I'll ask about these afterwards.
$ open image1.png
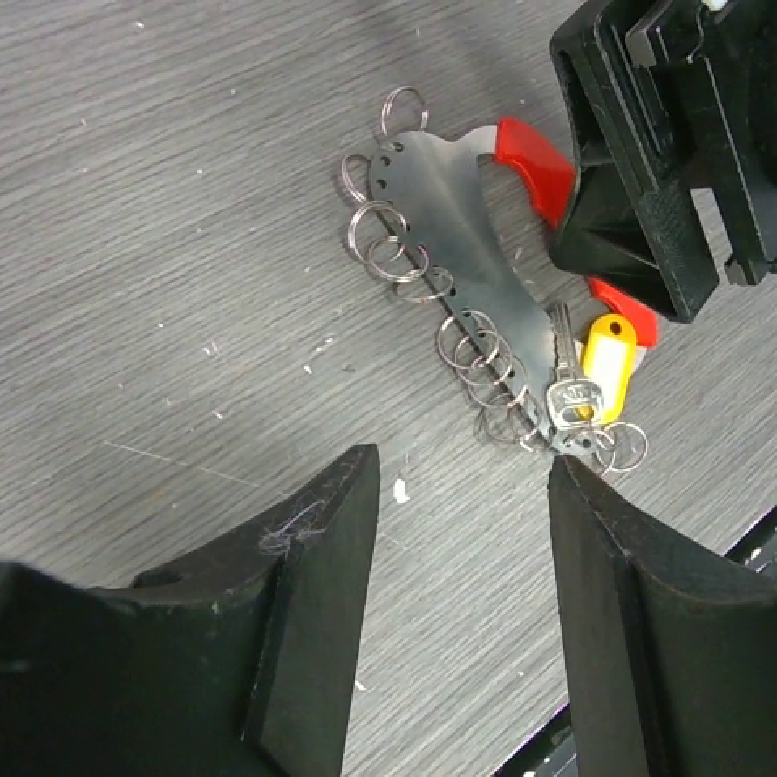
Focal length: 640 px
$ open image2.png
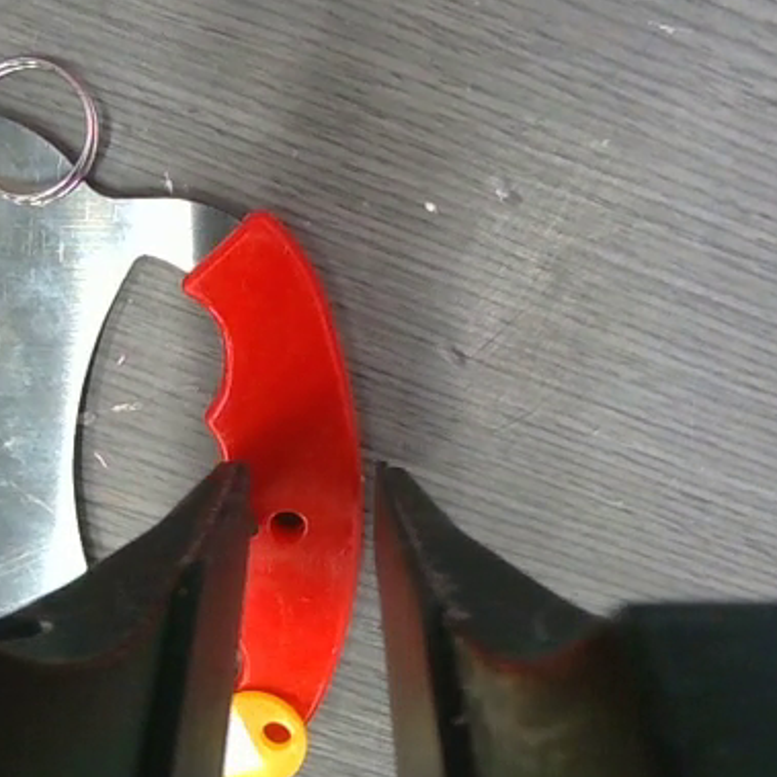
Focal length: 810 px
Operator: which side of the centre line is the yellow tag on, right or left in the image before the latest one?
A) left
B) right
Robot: B) right
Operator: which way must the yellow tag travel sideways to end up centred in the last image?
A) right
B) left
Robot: A) right
